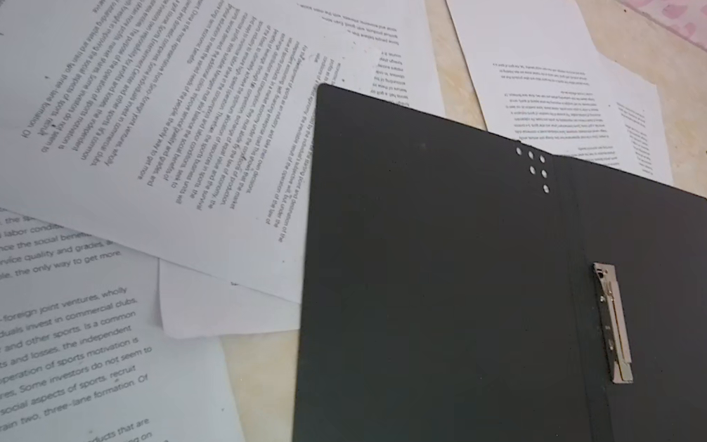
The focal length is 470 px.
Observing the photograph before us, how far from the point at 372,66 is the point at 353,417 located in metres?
0.250

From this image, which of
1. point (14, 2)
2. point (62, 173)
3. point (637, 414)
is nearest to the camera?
point (62, 173)

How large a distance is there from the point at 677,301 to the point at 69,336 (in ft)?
1.636

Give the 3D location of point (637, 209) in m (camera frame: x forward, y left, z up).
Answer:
(0.456, -0.307, 0.011)

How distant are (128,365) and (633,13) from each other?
0.696 meters

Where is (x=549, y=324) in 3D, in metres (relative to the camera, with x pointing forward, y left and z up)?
(0.366, -0.162, -0.080)

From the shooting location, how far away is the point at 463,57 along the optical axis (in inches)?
17.21

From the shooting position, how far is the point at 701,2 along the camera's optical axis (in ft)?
2.030

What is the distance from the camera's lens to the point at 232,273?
301 mm

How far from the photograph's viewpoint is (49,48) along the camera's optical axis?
31.2 cm

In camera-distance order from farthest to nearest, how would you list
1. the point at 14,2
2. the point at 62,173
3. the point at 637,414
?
the point at 637,414
the point at 14,2
the point at 62,173

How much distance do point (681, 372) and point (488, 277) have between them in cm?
23.3

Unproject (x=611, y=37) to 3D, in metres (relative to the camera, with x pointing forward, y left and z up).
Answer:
(0.553, -0.335, 0.225)

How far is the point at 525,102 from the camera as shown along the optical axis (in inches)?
17.54

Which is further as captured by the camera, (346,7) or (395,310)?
(346,7)

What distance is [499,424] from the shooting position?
32.3 centimetres

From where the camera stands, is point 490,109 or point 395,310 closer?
point 395,310

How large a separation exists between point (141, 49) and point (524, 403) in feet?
1.118

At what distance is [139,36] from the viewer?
33.2cm

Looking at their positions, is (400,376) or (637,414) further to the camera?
(637,414)

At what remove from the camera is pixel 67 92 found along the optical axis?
306 mm

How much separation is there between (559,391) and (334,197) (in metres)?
0.222

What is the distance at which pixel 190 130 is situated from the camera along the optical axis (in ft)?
1.056
